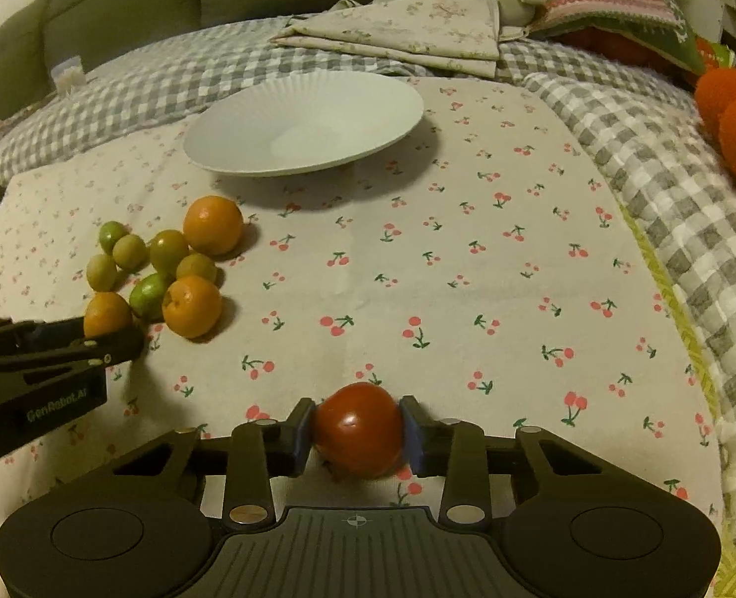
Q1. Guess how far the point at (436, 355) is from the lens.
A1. 183 millimetres

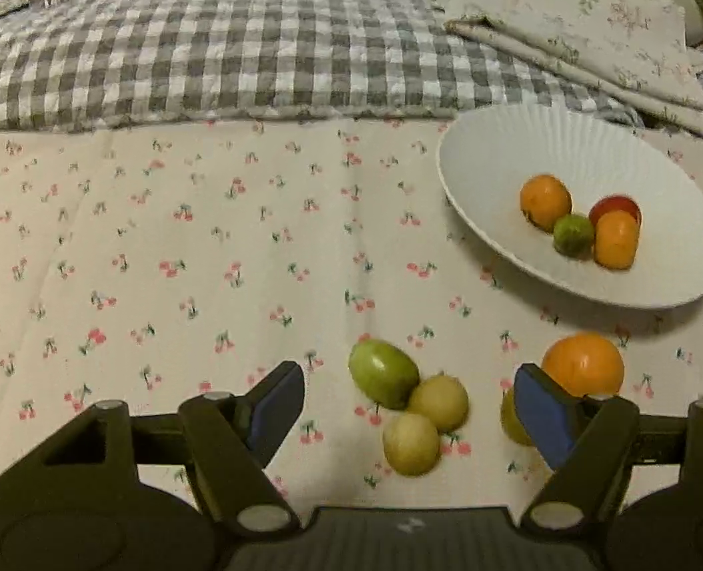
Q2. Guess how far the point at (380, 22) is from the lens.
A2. 432 millimetres

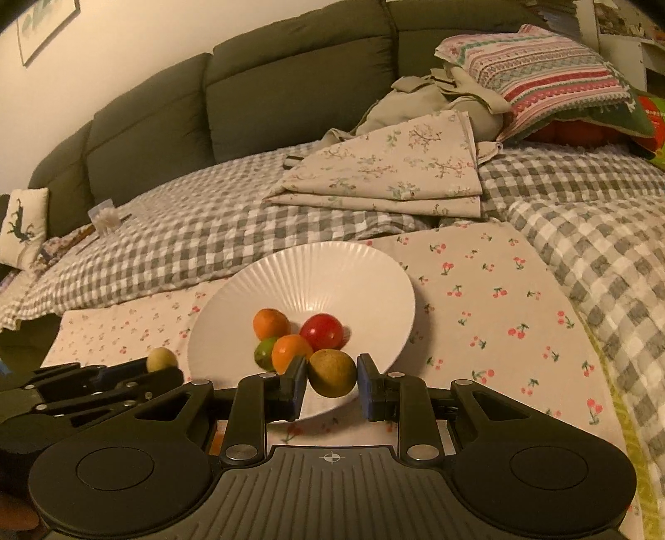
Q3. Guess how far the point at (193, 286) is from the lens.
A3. 420 millimetres

